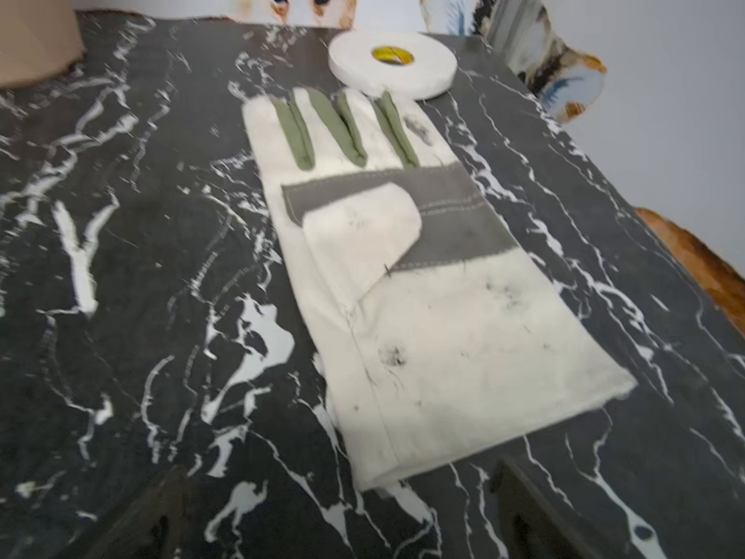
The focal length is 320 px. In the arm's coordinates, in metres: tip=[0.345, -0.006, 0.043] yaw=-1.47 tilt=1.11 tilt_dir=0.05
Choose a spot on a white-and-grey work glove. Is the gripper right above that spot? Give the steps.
White-and-grey work glove: at (417, 301)
Where the gripper would land: (334, 495)
Error right in the image ~ 0.040 m
Error up in the image ~ 0.080 m
Image right, in the arm's axes = (cos(yaw), sin(yaw)) = (cos(-1.47), sin(-1.47)) = (0.101, -0.995)
Image up, in the arm's axes = (-sin(yaw), cos(yaw)) = (0.995, 0.101)
Move = error right * image right + error up * image up = 0.040 * (0.101, -0.995) + 0.080 * (0.995, 0.101) = (0.084, -0.032) m
Target = tip + move = (0.345, -0.006) + (0.084, -0.032) = (0.429, -0.038) m
Length of the move = sqrt(0.084**2 + (-0.032)**2) = 0.090 m
Lined up (within 0.02 m)? 0.090 >= 0.02, so no
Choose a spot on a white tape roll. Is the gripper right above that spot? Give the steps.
White tape roll: at (392, 65)
Where the gripper would land: (334, 495)
Error right in the image ~ 0.047 m
Error up in the image ~ 0.330 m
Image right, in the arm's axes = (cos(yaw), sin(yaw)) = (cos(-1.47), sin(-1.47)) = (0.101, -0.995)
Image up, in the arm's axes = (-sin(yaw), cos(yaw)) = (0.995, 0.101)
Move = error right * image right + error up * image up = 0.047 * (0.101, -0.995) + 0.330 * (0.995, 0.101) = (0.333, -0.013) m
Target = tip + move = (0.345, -0.006) + (0.333, -0.013) = (0.678, -0.019) m
Length of the move = sqrt(0.333**2 + (-0.013)**2) = 0.333 m
Lined up (within 0.02 m)? 0.333 >= 0.02, so no
